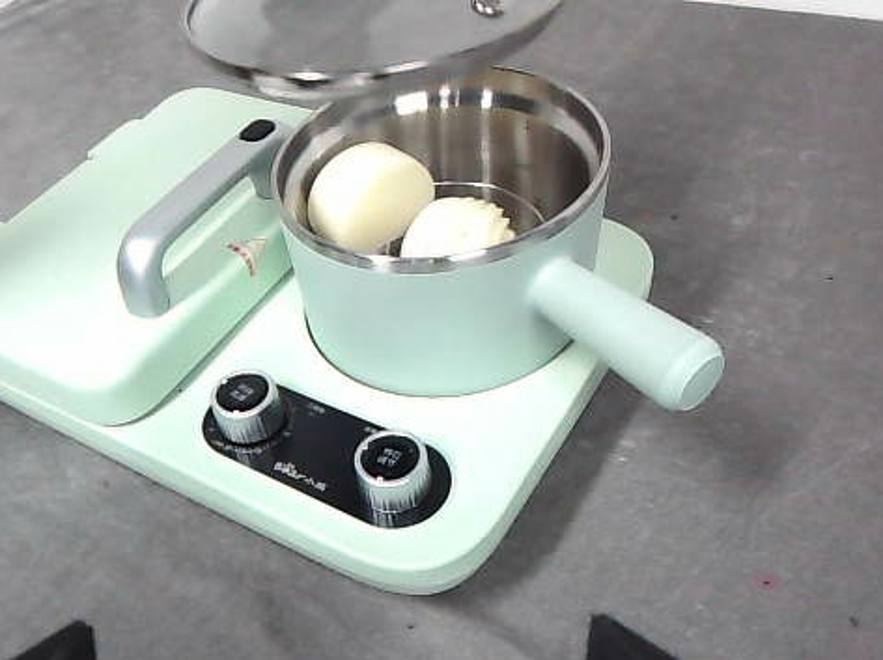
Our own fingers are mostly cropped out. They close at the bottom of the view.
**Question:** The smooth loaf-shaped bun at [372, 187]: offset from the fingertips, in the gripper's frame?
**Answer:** right by 16 mm; up by 40 mm; forward by 333 mm

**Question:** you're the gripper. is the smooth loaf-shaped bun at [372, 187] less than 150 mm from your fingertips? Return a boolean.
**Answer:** false

